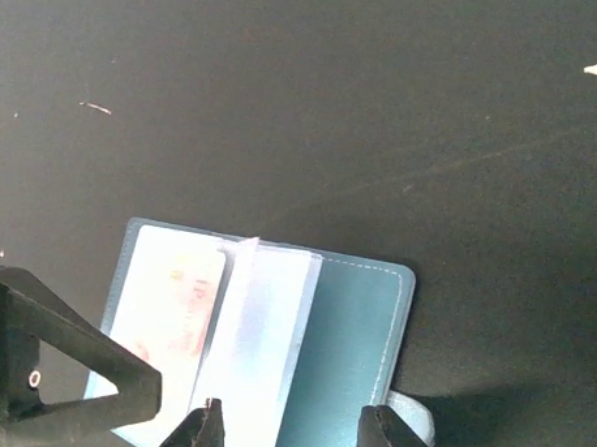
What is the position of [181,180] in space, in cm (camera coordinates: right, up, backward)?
(-5.9, 2.1, -25.6)

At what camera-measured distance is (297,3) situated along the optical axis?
24.0 centimetres

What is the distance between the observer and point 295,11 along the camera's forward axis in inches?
9.44

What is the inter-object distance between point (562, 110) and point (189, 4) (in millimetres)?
211

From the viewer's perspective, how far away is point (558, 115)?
0.16 metres

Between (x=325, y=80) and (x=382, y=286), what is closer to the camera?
(x=382, y=286)

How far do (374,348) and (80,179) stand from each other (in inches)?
8.92

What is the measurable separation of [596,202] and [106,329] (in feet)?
0.73

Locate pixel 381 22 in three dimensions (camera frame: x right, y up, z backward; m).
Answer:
(0.033, 0.080, -0.210)

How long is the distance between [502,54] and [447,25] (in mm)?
26

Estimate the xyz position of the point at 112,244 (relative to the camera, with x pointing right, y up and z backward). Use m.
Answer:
(-0.103, -0.012, -0.277)

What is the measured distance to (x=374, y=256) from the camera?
18.5 centimetres

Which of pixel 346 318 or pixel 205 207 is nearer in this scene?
pixel 346 318

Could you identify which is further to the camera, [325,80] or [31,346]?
[325,80]

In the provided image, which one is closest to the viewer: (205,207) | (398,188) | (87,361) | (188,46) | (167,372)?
(87,361)

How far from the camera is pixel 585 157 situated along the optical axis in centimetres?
15.4

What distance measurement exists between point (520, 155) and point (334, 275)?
7.4 centimetres

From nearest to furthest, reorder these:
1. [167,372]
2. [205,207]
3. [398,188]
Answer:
[398,188] → [167,372] → [205,207]

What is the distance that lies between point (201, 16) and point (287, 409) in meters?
0.21

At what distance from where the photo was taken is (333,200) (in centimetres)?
20.1

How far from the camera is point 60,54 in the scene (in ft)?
1.21

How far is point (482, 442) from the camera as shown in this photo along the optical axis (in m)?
0.15

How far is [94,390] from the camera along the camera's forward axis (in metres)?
0.25
